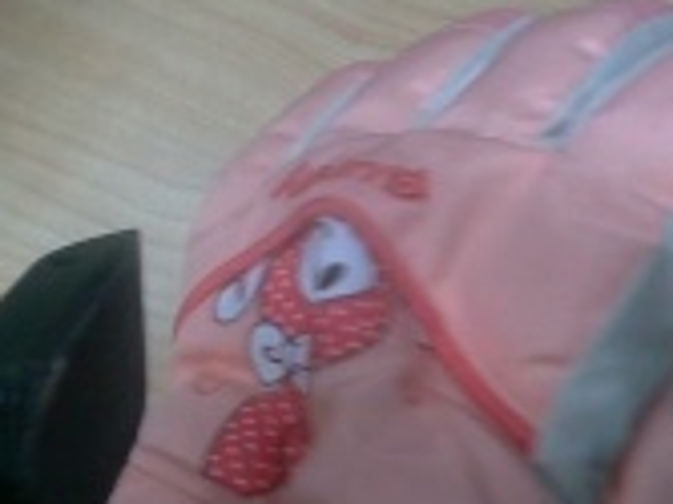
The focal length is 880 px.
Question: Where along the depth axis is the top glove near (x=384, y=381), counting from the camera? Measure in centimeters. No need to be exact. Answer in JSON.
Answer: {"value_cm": 11}

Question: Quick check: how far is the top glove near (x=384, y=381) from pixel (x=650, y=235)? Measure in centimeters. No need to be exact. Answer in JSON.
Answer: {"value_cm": 4}

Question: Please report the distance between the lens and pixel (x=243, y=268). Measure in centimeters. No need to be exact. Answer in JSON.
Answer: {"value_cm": 15}

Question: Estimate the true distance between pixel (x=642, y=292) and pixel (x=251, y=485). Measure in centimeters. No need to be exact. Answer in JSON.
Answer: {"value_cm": 5}

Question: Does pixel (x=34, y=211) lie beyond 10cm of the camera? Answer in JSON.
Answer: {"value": true}

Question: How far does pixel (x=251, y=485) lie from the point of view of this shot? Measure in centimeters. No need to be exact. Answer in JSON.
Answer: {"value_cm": 11}

